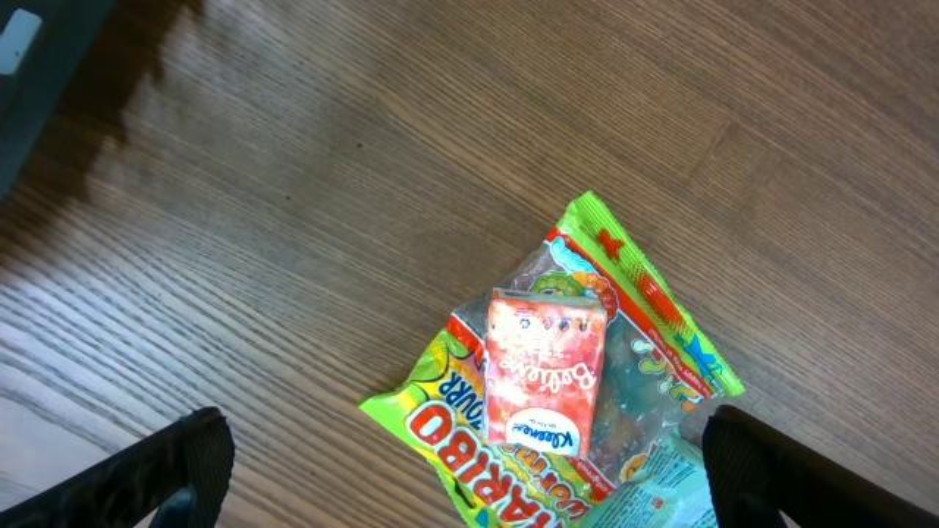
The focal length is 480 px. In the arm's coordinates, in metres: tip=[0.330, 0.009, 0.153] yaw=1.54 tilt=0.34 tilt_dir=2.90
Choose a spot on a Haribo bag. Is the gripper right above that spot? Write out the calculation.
Haribo bag: pixel (520, 486)
Where the gripper would land: (447, 288)
Gap right in the picture ≈ 0.037 m
Gap up in the picture ≈ -0.101 m
Picture right, in the arm's axes = (cos(yaw), sin(yaw)) = (cos(1.54), sin(1.54)) = (0.031, 1.000)
Picture up, in the arm's axes = (-sin(yaw), cos(yaw)) = (-1.000, 0.031)
Move = gap right × picture right + gap up × picture up = 0.037 × (0.031, 1.000) + (-0.101) × (-1.000, 0.031) = (0.102, 0.034) m
New position = tip + move = (0.330, 0.009) + (0.102, 0.034) = (0.432, 0.043) m
Distance to move = √(0.102² + 0.034²) = 0.108 m
Lined up (within 0.02 m)? 0.108 ≥ 0.02, so no
